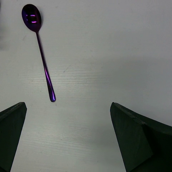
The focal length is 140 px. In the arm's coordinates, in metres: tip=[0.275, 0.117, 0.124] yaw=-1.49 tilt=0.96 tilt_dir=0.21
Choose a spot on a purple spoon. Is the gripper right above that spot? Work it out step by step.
Purple spoon: pixel (44, 64)
Spot straight below the gripper: (80, 102)
Offset right in the image: about -0.072 m
Offset up in the image: about 0.076 m
Image right, in the arm's axes = (cos(yaw), sin(yaw)) = (cos(-1.49), sin(-1.49)) = (0.081, -0.997)
Image up, in the arm's axes = (-sin(yaw), cos(yaw)) = (0.997, 0.081)
Move = offset right * image right + offset up * image up = -0.072 * (0.081, -0.997) + 0.076 * (0.997, 0.081) = (0.070, 0.078) m
New position = tip + move = (0.275, 0.117) + (0.070, 0.078) = (0.345, 0.195) m
Length of the move = sqrt(0.070^2 + 0.078^2) = 0.105 m
Lined up (within 0.02 m)? 0.105 >= 0.02, so no
